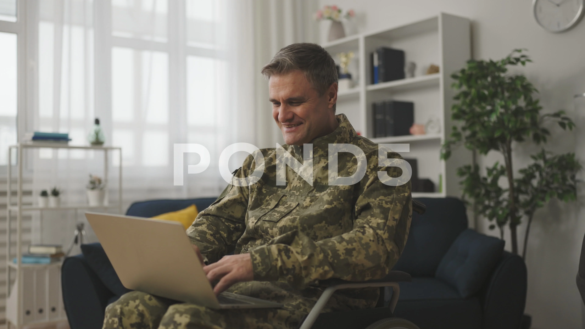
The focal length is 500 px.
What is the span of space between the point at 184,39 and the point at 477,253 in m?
2.58

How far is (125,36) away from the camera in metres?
3.49

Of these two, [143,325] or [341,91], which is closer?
[143,325]

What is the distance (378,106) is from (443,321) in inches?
69.0

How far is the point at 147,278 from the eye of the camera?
3.89ft

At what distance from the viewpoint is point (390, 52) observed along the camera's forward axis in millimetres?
3514

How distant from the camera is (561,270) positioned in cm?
283

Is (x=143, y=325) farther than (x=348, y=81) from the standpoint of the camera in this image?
No

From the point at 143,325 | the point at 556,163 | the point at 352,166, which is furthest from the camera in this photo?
the point at 556,163

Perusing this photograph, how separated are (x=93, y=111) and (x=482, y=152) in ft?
8.09

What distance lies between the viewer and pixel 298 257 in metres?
1.17

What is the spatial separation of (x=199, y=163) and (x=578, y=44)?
255 centimetres

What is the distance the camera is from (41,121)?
10.4 ft

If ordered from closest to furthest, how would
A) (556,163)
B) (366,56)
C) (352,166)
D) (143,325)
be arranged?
(143,325), (352,166), (556,163), (366,56)

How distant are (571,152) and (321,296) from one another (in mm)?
2158

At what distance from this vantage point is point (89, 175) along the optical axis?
10.5 ft

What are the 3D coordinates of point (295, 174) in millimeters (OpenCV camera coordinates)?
(10, 31, 1549)

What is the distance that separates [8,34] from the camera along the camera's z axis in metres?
3.25

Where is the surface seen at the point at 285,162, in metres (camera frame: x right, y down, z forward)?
(-0.02, -0.01, 1.60)

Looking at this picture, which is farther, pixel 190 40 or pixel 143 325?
pixel 190 40

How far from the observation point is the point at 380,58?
139 inches

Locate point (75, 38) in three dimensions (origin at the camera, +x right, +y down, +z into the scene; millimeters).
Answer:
(-1422, -823, 3287)

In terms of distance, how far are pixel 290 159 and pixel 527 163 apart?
1936 millimetres
